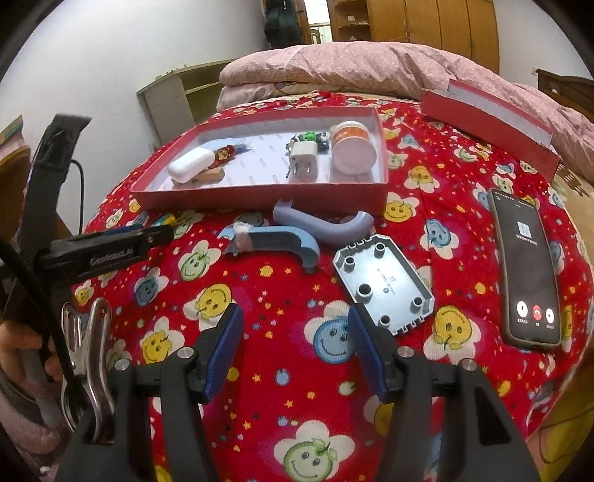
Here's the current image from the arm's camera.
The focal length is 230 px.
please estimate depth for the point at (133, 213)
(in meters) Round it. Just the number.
0.25
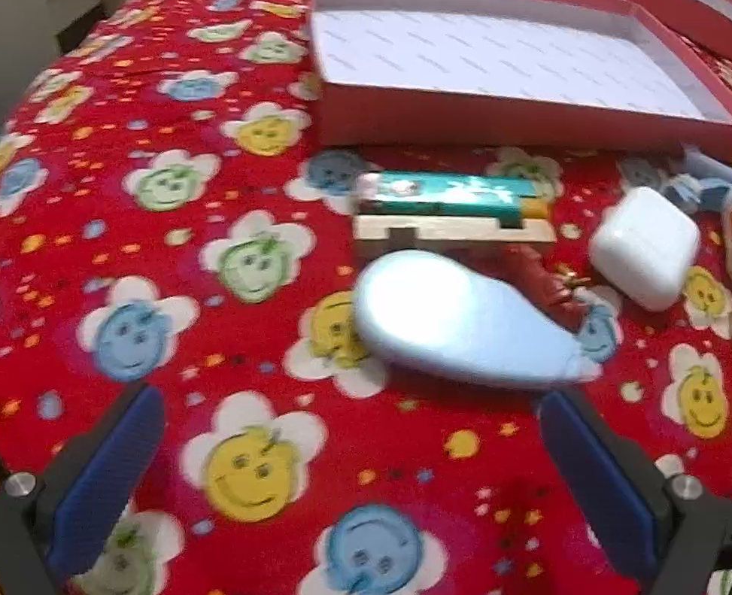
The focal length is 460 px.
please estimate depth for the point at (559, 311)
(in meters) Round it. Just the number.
0.15
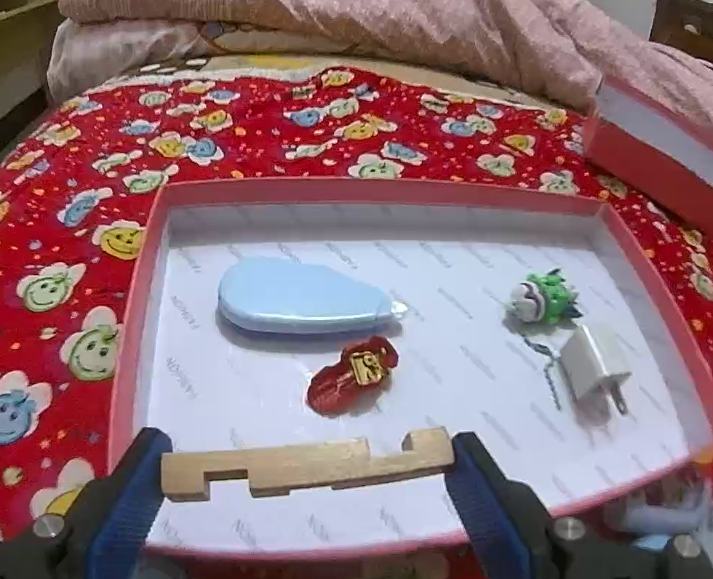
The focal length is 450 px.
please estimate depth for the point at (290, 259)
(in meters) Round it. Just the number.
0.23
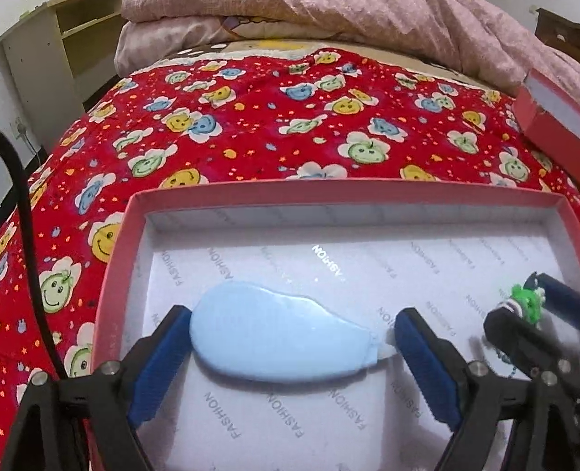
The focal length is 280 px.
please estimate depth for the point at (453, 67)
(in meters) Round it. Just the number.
0.46
